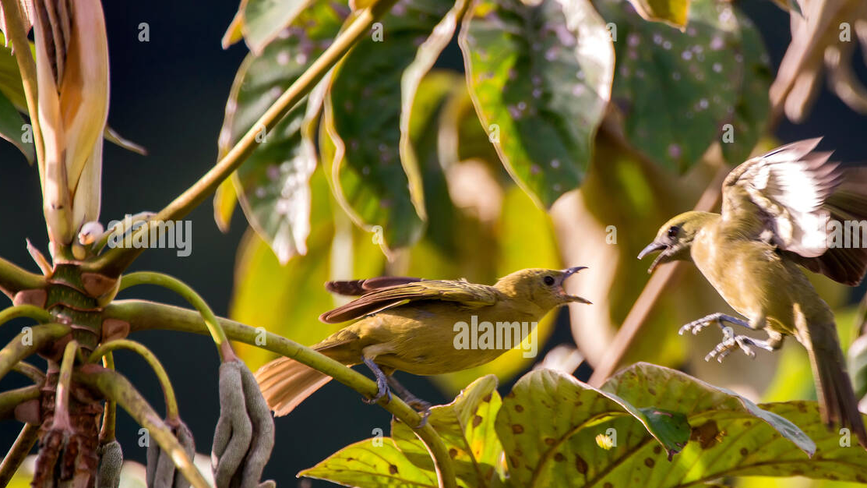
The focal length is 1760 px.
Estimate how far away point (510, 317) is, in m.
1.047
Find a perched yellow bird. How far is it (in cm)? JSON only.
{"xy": [421, 330], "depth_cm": 98.7}
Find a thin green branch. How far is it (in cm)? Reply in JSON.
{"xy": [340, 374], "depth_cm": 75.9}
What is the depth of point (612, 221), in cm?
136.5
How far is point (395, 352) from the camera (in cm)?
100.1
